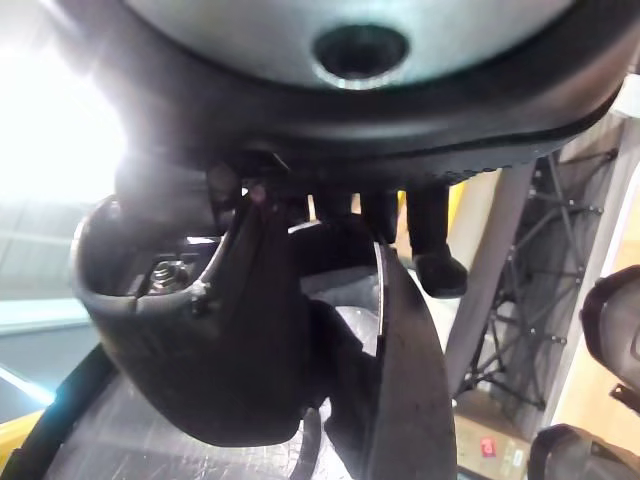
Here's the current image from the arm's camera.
Can you tell how far the spot at pixel x=314, y=343 is from the camera?
=> 85 millimeters
How far from the camera would you say the spot at pixel x=203, y=407 is?
=> 63 millimeters
How far is the spot at pixel x=443, y=173 from me, looking through this camera?
=> 73 millimeters
